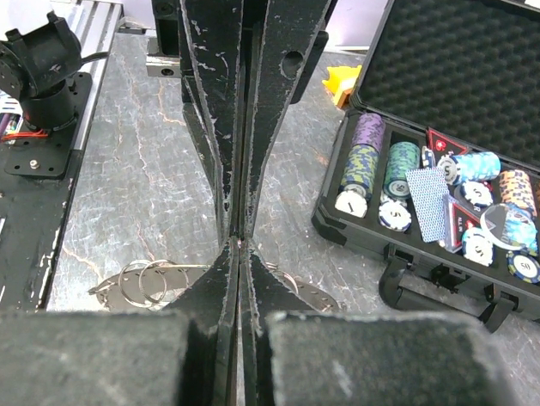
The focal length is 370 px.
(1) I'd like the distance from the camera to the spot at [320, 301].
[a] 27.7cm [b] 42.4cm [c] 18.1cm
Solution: b
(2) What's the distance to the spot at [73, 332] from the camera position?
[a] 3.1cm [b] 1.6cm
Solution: a
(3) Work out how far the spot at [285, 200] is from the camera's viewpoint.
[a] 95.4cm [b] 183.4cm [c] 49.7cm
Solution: c
